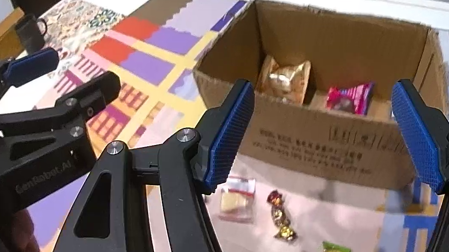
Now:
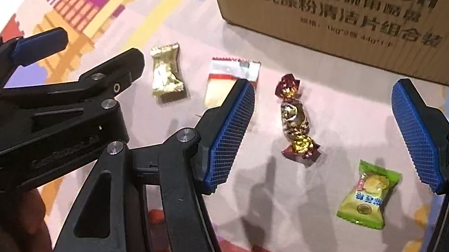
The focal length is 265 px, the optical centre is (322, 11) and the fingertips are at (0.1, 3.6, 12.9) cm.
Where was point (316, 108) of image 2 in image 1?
[294, 210]
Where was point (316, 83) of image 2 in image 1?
[294, 194]
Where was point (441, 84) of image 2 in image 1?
[383, 188]
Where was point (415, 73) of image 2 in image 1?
[362, 183]
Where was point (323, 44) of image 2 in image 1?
[297, 168]
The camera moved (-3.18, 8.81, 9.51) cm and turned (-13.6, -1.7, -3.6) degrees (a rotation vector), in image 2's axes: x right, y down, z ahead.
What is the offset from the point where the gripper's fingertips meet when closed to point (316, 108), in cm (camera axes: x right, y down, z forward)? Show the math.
In image 1: (294, 210)
Lens distortion: too large to triangulate
Depth by eye: about 19.0 cm
Right of the camera: about -0.5 cm
Down from the camera: about 7.3 cm
From the fingertips = (right, down, depth) - fingertips = (-0.5, 7.3, 19.0) - (0.1, 3.6, 12.9) = (-0.6, 3.7, 6.1) cm
Between the fingers? no
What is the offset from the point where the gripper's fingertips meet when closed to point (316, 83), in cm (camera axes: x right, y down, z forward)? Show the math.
In image 1: (294, 194)
Lens distortion: too large to triangulate
Depth by eye: about 20.5 cm
Right of the camera = (x - centre x) * depth / focal length = (316 - 322) * 20.5 / 265 = -0.5 cm
Down from the camera = (y - centre y) * depth / focal length = (83 - 11) * 20.5 / 265 = 5.6 cm
From the fingertips = (right, down, depth) - fingertips = (-0.5, 5.6, 20.5) - (0.1, 3.6, 12.9) = (-0.6, 2.0, 7.6) cm
Between the fingers? no
